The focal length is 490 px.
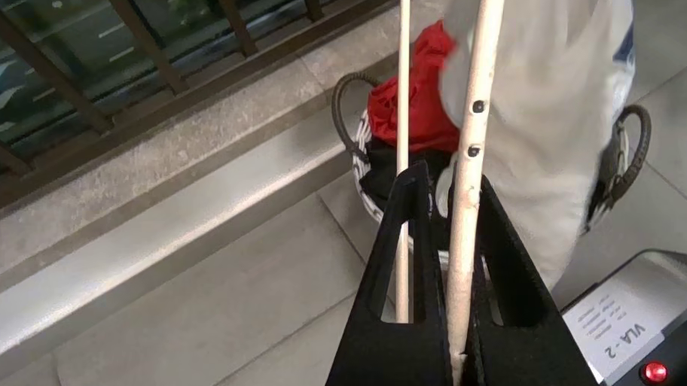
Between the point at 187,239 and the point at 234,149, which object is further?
the point at 187,239

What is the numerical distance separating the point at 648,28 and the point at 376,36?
738 mm

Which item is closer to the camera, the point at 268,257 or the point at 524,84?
the point at 524,84

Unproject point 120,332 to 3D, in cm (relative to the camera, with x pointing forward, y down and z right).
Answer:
(102.4, 28.1, -44.5)

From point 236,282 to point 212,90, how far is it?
39.7 cm

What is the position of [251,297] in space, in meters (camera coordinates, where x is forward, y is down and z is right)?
(1.010, 0.211, -0.185)

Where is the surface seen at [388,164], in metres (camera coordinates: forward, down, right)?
(0.745, -0.044, 0.068)

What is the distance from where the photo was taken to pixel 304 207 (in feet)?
3.560

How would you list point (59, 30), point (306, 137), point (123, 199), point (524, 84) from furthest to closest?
point (306, 137), point (123, 199), point (59, 30), point (524, 84)

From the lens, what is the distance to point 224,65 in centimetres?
85.2

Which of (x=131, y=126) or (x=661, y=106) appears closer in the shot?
(x=131, y=126)

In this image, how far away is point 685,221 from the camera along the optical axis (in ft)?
3.015

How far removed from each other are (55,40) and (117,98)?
138 millimetres

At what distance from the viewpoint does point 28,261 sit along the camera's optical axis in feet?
2.646

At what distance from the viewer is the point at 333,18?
864mm

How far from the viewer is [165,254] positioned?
39.61 inches

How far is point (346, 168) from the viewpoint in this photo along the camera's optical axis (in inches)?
43.26

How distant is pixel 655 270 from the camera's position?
0.639 metres

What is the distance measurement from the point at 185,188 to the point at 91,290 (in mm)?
294

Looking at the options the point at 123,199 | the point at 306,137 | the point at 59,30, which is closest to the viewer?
the point at 59,30

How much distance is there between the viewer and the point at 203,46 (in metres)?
0.820

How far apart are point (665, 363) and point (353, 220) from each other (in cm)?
63.0

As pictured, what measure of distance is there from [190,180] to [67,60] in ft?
0.809
